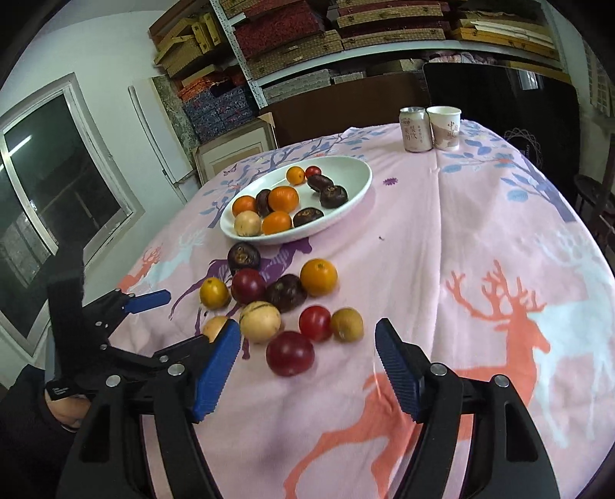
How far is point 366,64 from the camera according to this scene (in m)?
0.940

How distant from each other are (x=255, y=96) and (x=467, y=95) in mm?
1148

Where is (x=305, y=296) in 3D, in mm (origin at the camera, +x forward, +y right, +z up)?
(241, -4, -35)

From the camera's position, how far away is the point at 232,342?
10.5cm

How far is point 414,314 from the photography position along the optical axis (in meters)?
0.187

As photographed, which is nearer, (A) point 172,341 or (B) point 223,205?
(A) point 172,341

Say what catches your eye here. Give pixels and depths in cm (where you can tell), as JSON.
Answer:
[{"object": "paper cup", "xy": [444, 126], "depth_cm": 34.5}, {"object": "white plate", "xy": [361, 184]}]

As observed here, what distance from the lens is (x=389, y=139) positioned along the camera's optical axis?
19.84 inches

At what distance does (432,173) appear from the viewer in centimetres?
33.7

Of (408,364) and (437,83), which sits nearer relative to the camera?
(408,364)

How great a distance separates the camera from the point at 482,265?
7.47 inches

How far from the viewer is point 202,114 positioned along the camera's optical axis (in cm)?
131.7

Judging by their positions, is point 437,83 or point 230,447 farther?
point 437,83

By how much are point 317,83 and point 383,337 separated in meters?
1.368

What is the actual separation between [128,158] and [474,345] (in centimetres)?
166.9

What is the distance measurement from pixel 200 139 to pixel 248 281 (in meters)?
1.727

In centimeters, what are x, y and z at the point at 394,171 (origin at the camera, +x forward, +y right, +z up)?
(38.3, 15.3, 16.2)

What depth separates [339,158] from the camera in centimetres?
41.7
